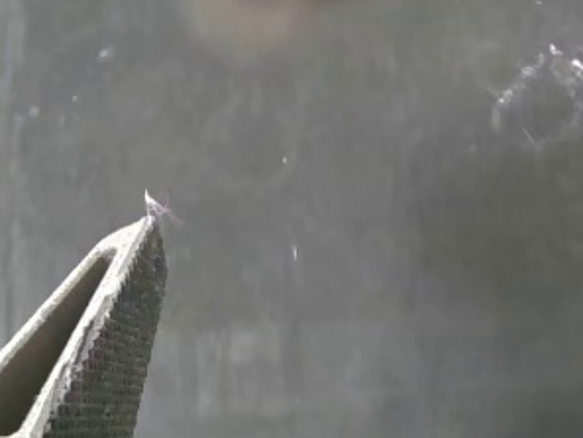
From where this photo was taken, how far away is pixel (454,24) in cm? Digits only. 41.2
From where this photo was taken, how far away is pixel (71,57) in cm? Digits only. 45.6
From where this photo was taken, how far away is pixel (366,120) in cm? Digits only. 39.8
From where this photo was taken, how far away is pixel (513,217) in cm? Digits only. 35.9
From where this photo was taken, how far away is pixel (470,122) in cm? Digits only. 38.5
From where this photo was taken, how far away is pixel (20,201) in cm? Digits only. 42.3
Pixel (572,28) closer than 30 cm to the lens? No.
